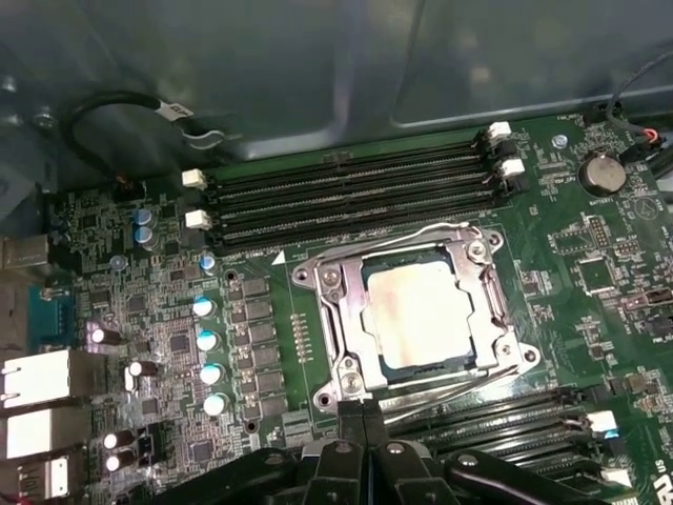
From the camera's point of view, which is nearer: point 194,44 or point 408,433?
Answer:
point 194,44
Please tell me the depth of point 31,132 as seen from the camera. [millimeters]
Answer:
150 millimetres
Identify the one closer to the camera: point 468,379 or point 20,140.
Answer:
point 20,140
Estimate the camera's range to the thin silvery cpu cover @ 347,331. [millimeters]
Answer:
182 millimetres
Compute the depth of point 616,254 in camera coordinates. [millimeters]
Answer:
203 millimetres
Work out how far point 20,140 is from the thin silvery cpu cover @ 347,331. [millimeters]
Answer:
142 millimetres
